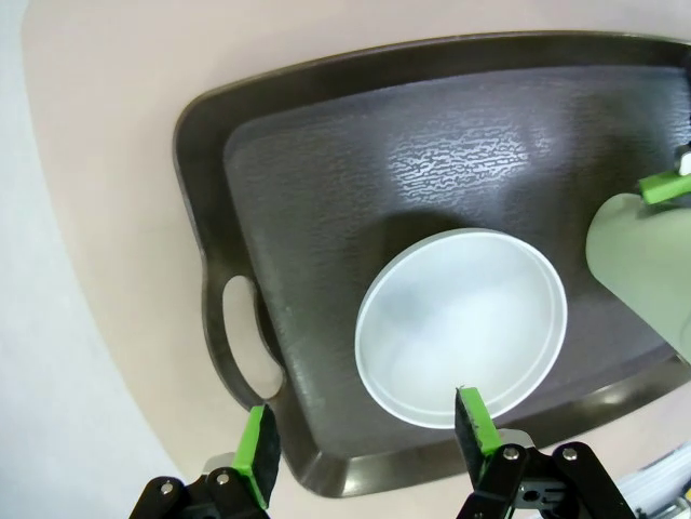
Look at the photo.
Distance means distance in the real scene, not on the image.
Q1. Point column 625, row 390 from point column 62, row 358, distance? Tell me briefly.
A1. ~0.497 m

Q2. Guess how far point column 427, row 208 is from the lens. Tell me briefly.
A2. About 0.225 m.

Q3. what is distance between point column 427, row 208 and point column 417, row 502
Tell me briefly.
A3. Close to 0.274 m.

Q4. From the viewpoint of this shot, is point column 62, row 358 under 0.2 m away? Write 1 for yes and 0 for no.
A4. 0

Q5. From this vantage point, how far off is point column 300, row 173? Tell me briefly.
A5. About 0.212 m from the camera.

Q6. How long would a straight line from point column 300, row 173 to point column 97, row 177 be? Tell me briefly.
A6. Estimated: 0.124 m.

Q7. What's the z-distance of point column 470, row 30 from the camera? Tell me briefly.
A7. Approximately 0.192 m.

